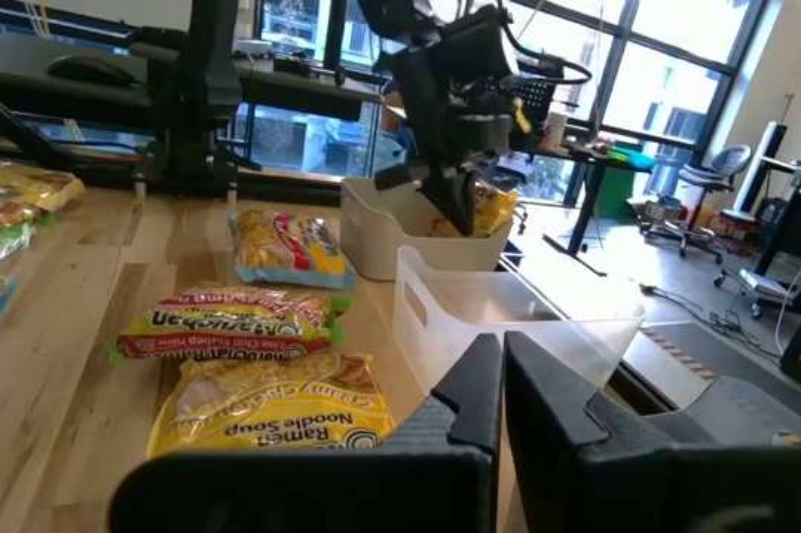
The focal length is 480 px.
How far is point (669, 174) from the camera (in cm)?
471.4
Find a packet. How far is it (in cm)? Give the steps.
Pixel: (297, 403)
Edge pixels: (163, 407), (381, 397)
Size in pixels = √((381 − 163)² + (407 − 397)²) = 218 px
True size ≈ 12.6 cm
Depth = focal length × true size ÷ size in pixels = 480 × 12.6 ÷ 218 = 27.7 cm
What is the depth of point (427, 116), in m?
0.514
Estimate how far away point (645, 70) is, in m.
4.116
